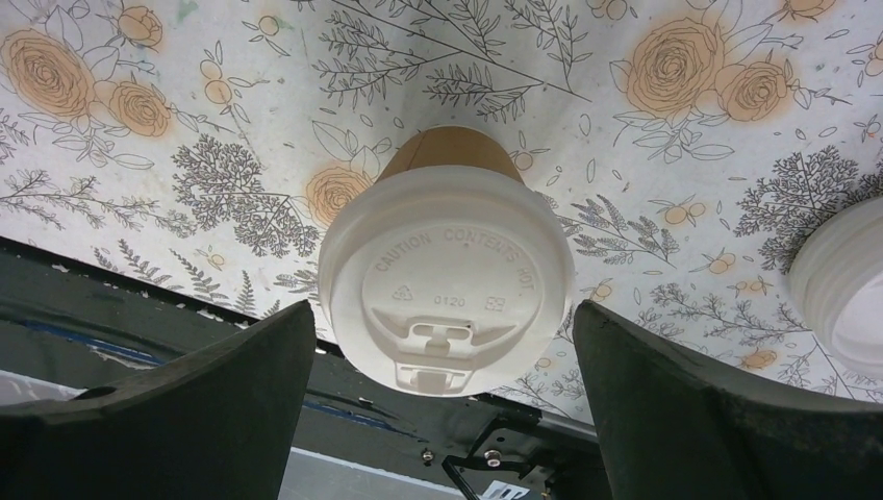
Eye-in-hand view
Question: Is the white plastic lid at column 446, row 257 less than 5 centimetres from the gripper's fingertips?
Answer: yes

